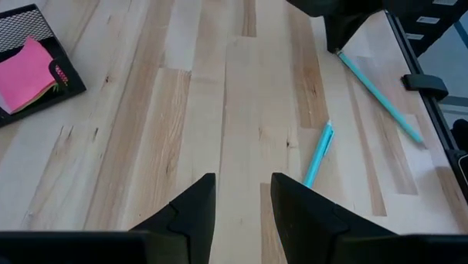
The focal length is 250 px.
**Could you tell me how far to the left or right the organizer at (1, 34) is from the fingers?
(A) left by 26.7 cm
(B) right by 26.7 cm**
A

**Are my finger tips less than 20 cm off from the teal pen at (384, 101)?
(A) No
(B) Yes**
A

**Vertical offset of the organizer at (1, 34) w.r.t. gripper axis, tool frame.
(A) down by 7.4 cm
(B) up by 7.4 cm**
B

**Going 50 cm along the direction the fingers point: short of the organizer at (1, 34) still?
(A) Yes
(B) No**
B

